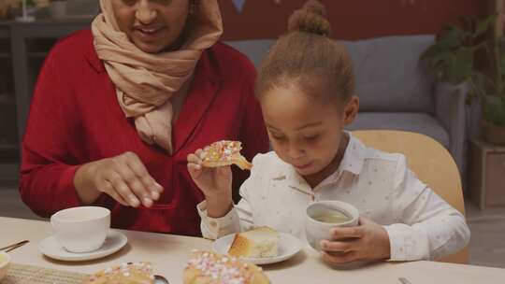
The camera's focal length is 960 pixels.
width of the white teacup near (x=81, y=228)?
About 0.09 metres.

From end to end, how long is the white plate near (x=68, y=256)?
About 0.15 metres.

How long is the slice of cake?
About 0.08 metres.

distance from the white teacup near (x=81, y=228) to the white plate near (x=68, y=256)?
About 0.05 metres.

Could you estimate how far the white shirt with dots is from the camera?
About 1.81 metres.

